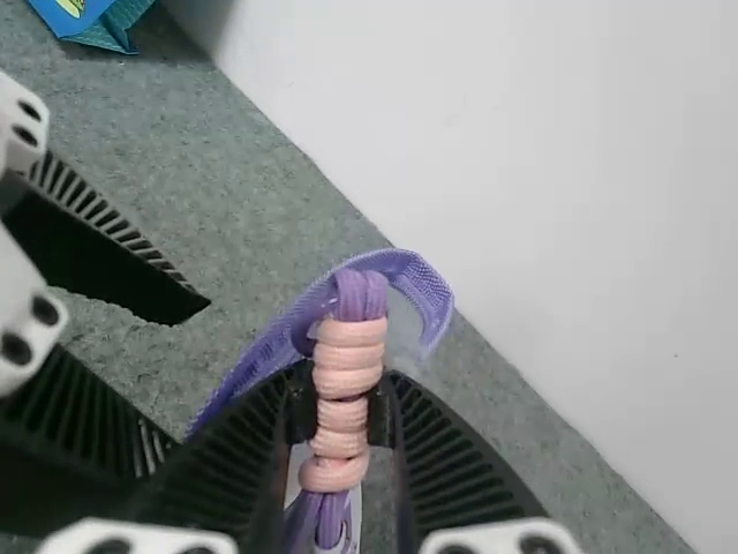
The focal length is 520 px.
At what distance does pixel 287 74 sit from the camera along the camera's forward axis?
1.875ft

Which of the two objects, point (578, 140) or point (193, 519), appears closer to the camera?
point (193, 519)

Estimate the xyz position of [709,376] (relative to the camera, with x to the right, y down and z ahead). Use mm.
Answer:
(279, 84, 442)

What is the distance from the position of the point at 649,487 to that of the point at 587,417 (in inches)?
3.44

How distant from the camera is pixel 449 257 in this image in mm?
539

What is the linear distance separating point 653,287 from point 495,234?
14.4cm

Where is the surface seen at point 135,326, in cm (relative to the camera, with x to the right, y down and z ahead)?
(-16.9, 3.3, 36.1)

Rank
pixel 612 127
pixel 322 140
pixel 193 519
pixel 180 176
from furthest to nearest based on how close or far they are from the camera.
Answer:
pixel 322 140 > pixel 180 176 > pixel 612 127 > pixel 193 519

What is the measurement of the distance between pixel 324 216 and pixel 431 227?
112 mm

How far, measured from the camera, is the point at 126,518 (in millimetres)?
73

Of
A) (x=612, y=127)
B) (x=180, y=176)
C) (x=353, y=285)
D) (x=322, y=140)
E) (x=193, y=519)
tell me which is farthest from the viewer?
(x=322, y=140)

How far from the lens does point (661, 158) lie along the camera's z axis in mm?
408

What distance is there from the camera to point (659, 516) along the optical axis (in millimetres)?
492

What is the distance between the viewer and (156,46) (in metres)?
0.585

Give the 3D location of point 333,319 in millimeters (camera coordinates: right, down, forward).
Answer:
(-11, 10, 124)

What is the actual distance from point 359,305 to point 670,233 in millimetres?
386

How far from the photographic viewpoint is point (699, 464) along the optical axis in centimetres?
47.1

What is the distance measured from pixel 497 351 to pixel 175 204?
1.103 ft

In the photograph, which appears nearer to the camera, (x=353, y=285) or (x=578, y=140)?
(x=353, y=285)

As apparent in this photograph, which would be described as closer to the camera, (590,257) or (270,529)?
(270,529)

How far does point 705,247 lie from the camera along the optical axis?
41.2 centimetres

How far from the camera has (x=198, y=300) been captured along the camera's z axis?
15.3 centimetres

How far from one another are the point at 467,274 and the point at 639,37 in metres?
0.250
